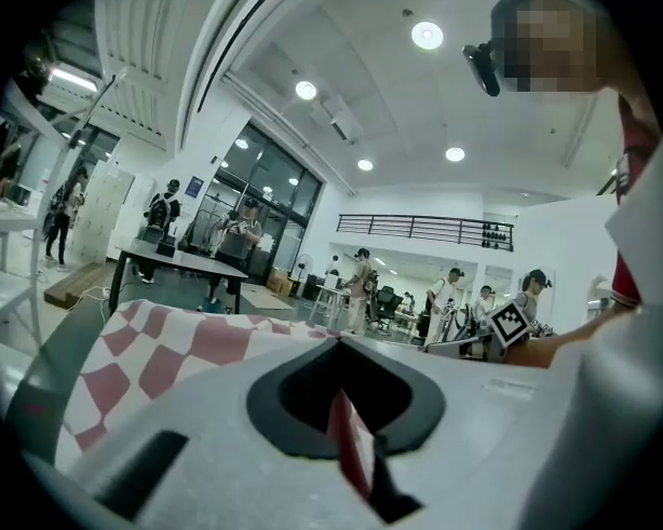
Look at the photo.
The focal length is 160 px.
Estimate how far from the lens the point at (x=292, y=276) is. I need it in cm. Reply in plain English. The point at (x=292, y=276) has a depth from the camera of 577.0cm.
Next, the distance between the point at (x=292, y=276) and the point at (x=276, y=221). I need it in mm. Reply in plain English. The 3D distance between the point at (x=292, y=276) and the point at (x=276, y=221) comes to 2007mm.
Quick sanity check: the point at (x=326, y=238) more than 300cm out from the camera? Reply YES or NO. YES
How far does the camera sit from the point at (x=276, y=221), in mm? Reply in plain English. The point at (x=276, y=221) appears at a camera distance of 5006mm.
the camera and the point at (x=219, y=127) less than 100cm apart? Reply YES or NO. NO
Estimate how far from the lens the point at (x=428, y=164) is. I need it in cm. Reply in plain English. From the viewpoint of this photo, the point at (x=428, y=164) is 449.0cm away.
